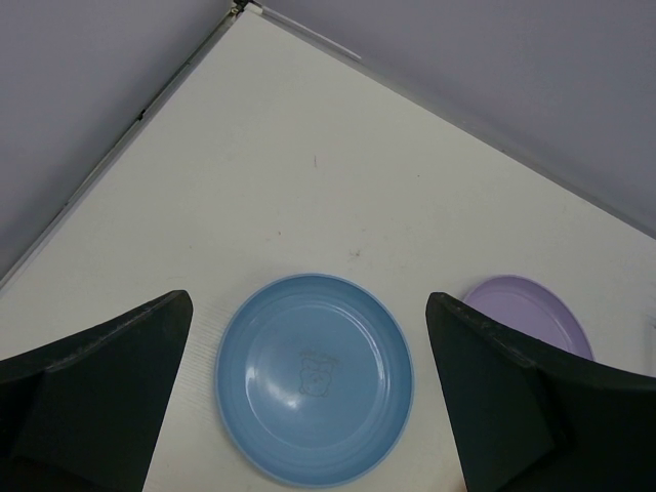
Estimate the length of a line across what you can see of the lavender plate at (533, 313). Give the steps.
Real size ≈ 14.9 cm
Edges: (477, 285), (582, 330)
Apparent size = √((582 - 477)² + (330 - 285)²) = 114 px
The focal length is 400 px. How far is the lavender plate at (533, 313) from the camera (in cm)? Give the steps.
Distance from the camera = focal length × real size / apparent size = 400 × 14.9 / 114 = 52.3 cm
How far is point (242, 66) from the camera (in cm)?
54.5
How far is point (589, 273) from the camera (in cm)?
57.5
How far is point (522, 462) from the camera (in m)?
0.08
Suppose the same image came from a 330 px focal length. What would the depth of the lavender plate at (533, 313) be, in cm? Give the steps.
Distance from the camera = focal length × real size / apparent size = 330 × 14.9 / 114 = 43.1 cm
